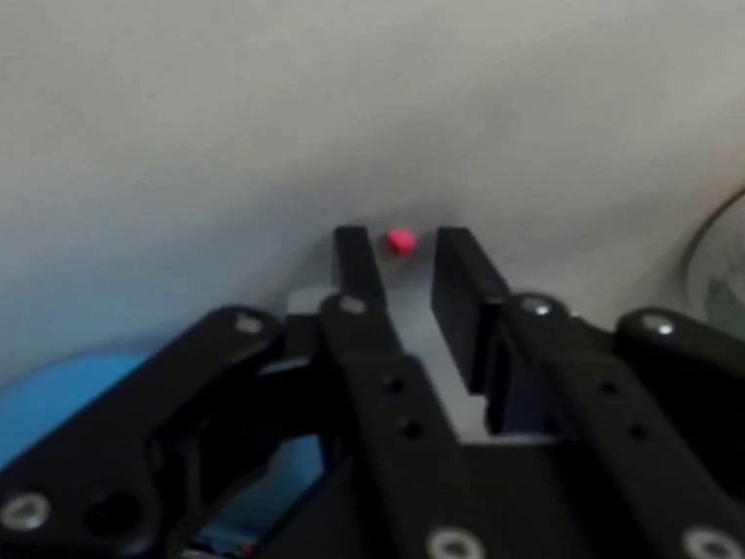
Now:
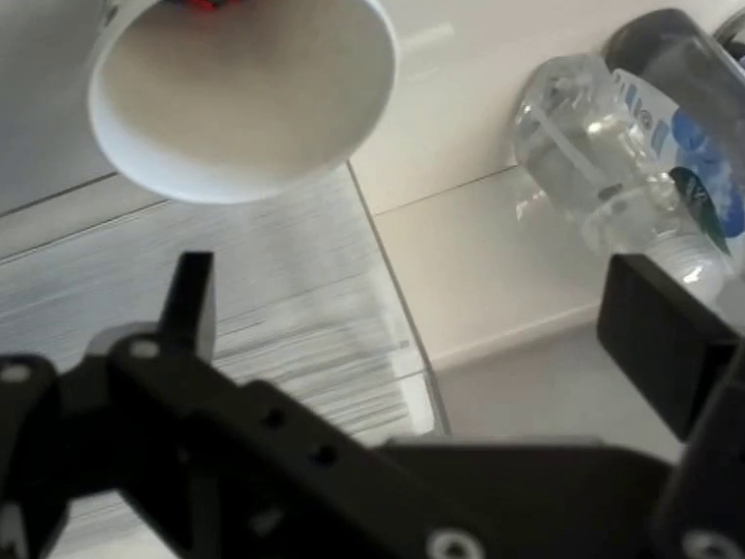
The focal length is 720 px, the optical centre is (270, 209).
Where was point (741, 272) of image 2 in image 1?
out of view
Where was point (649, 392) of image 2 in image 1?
on the gripper
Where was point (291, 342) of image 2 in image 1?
out of view
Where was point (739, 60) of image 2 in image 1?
out of view
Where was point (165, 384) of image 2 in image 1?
on the gripper
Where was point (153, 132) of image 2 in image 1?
out of view
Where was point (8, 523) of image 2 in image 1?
on the gripper
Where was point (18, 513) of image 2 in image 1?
on the gripper
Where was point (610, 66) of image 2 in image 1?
out of view
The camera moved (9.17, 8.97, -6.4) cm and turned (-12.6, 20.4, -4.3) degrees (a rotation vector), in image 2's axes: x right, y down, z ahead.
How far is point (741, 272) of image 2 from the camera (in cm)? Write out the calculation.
In image 1: out of view, so can't triangulate
Depth by eye: about 31.9 cm
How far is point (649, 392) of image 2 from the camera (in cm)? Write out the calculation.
In image 1: it moves with the camera, so can't triangulate
Depth by eye: about 14.0 cm
